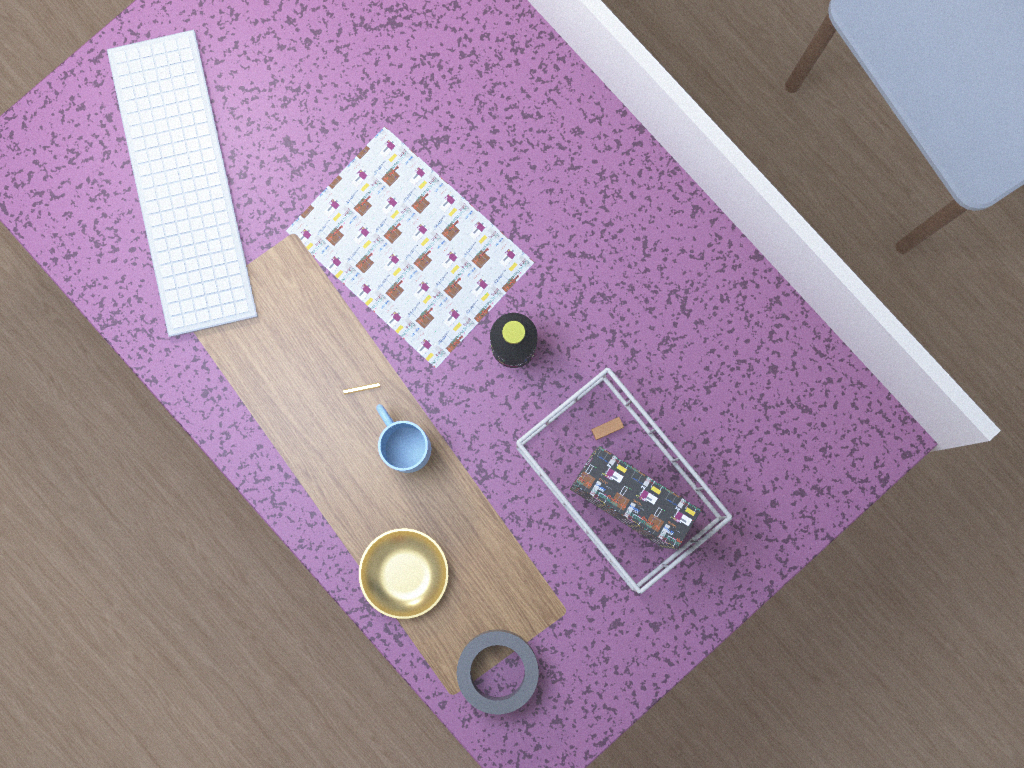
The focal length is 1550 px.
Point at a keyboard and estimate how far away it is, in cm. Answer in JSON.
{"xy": [182, 183], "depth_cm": 224.4}
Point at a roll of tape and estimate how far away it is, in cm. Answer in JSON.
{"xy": [483, 698], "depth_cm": 214.5}
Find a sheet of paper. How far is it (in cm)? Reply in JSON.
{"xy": [410, 247], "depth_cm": 225.3}
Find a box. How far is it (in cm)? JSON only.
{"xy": [635, 499], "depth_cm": 201.3}
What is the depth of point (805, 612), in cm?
293.8
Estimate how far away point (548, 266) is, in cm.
225.0
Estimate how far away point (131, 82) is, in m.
2.260
